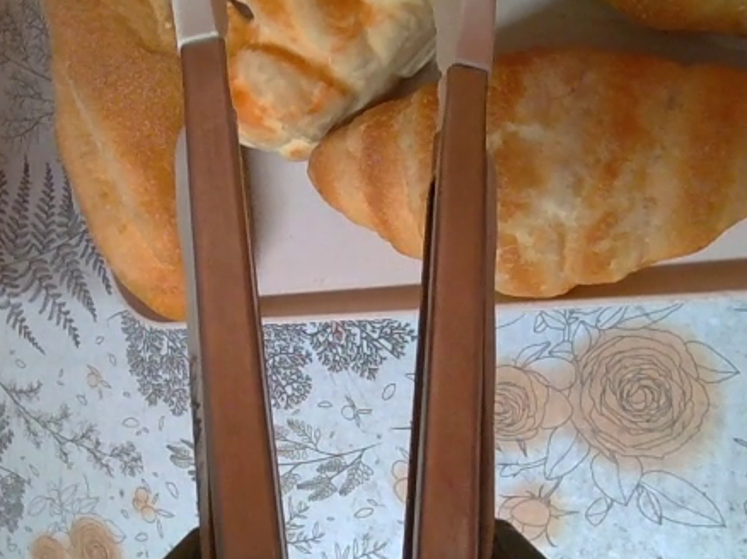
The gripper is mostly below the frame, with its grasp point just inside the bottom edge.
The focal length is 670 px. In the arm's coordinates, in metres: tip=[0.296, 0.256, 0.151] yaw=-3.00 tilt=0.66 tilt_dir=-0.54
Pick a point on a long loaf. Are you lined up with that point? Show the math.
Long loaf: at (104, 123)
Spot straight below the gripper: (348, 555)
Gap right in the picture ~ -0.142 m
Gap up in the picture ~ 0.096 m
Picture right, in the arm's axes = (cos(yaw), sin(yaw)) = (cos(-3.00), sin(-3.00)) = (-0.990, -0.141)
Picture up, in the arm's axes = (-sin(yaw), cos(yaw)) = (0.141, -0.990)
Move = gap right * picture right + gap up * picture up = -0.142 * (-0.990, -0.141) + 0.096 * (0.141, -0.990) = (0.154, -0.075) m
Goal = tip + move = (0.296, 0.256) + (0.154, -0.075) = (0.450, 0.181) m
Distance to move = sqrt(0.154**2 + (-0.075)**2) = 0.171 m
Lined up (within 0.02 m)? 0.171 >= 0.02, so no
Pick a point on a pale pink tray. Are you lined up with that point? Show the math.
Pale pink tray: at (297, 251)
Spot straight below the gripper: (348, 555)
Gap right in the picture ~ -0.100 m
Gap up in the picture ~ 0.053 m
Picture right, in the arm's axes = (cos(yaw), sin(yaw)) = (cos(-3.00), sin(-3.00)) = (-0.990, -0.141)
Picture up, in the arm's axes = (-sin(yaw), cos(yaw)) = (0.141, -0.990)
Move = gap right * picture right + gap up * picture up = -0.100 * (-0.990, -0.141) + 0.053 * (0.141, -0.990) = (0.106, -0.038) m
Goal = tip + move = (0.296, 0.256) + (0.106, -0.038) = (0.402, 0.218) m
Distance to move = sqrt(0.106**2 + (-0.038)**2) = 0.113 m
Lined up (within 0.02 m)? 0.113 >= 0.02, so no
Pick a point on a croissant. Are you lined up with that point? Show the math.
Croissant: at (606, 166)
Spot straight below the gripper: (348, 555)
Gap right in the picture ~ 0.019 m
Gap up in the picture ~ 0.067 m
Picture right, in the arm's axes = (cos(yaw), sin(yaw)) = (cos(-3.00), sin(-3.00)) = (-0.990, -0.141)
Picture up, in the arm's axes = (-sin(yaw), cos(yaw)) = (0.141, -0.990)
Move = gap right * picture right + gap up * picture up = 0.019 * (-0.990, -0.141) + 0.067 * (0.141, -0.990) = (-0.009, -0.069) m
Goal = tip + move = (0.296, 0.256) + (-0.009, -0.069) = (0.287, 0.187) m
Distance to move = sqrt((-0.009)**2 + (-0.069)**2) = 0.070 m
Lined up (within 0.02 m)? 0.070 >= 0.02, so no
